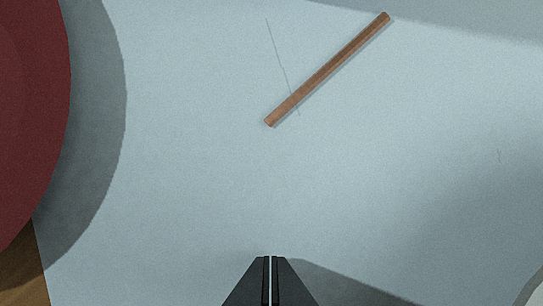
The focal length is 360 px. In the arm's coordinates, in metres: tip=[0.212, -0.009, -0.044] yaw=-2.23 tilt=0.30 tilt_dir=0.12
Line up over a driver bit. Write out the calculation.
Driver bit: pixel (327, 68)
Where the gripper would land: (274, 256)
Gap right in the image ≈ 0.019 m
Gap up in the image ≈ 0.065 m
Image right, in the arm's axes = (cos(yaw), sin(yaw)) = (cos(-2.23), sin(-2.23)) = (-0.612, -0.790)
Image up, in the arm's axes = (-sin(yaw), cos(yaw)) = (0.790, -0.612)
Move = gap right · image right + gap up · image up = 0.019 · (-0.612, -0.790) + 0.065 · (0.790, -0.612) = (0.040, -0.055) m
Goal = tip + move = (0.212, -0.009) + (0.040, -0.055) = (0.252, -0.064) m
Distance to move = √(0.040² + (-0.055)²) = 0.068 m
Lined up to begin with (within 0.02 m)? 0.068 ≥ 0.02, so no
